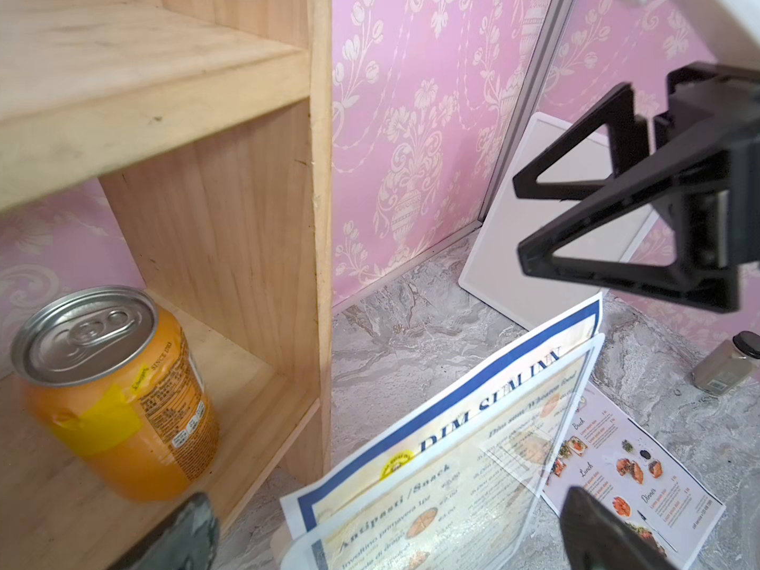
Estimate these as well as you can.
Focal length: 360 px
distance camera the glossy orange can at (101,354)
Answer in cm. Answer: 14.9 cm
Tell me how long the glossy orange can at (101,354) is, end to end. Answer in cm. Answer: 11.6 cm
